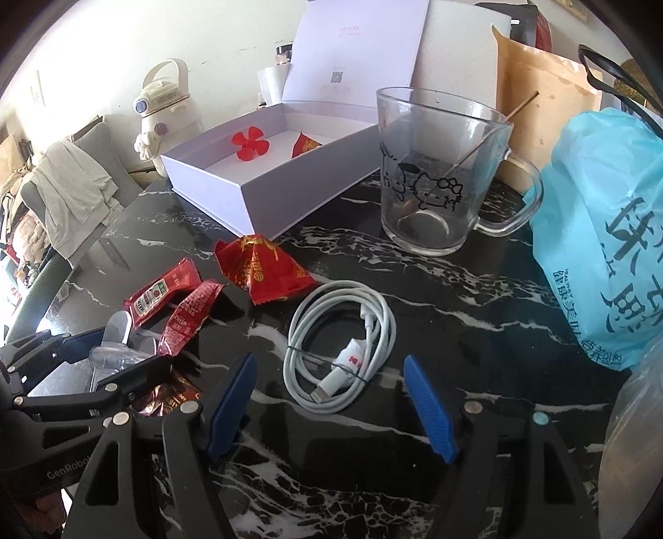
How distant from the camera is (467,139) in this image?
99 millimetres

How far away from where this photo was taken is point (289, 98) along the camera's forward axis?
33.1 cm

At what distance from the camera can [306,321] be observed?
0.472 ft

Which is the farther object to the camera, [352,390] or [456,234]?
[456,234]

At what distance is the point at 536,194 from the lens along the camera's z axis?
0.383ft

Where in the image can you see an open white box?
(265, 166)

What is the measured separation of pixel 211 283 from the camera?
0.513 ft

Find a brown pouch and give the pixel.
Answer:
(542, 91)

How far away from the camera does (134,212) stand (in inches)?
10.86

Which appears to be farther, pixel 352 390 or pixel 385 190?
pixel 385 190

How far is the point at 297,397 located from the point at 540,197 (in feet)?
0.623

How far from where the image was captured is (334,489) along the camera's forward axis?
0.313 ft

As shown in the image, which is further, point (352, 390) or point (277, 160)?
point (277, 160)

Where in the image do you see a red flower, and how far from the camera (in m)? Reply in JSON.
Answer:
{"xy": [250, 143], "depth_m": 0.302}

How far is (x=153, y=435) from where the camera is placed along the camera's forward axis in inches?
2.25

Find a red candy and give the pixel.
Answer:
(305,145)

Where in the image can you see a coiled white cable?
(343, 344)

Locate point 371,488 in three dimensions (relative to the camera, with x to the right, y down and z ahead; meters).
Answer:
(0.020, 0.098, 0.094)

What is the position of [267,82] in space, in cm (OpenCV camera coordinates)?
(-11.4, -37.0, 34.0)

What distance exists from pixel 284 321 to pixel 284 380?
4.2cm

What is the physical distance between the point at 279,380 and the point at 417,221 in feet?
0.424

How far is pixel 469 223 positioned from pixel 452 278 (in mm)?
41

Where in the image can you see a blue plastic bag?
(600, 232)
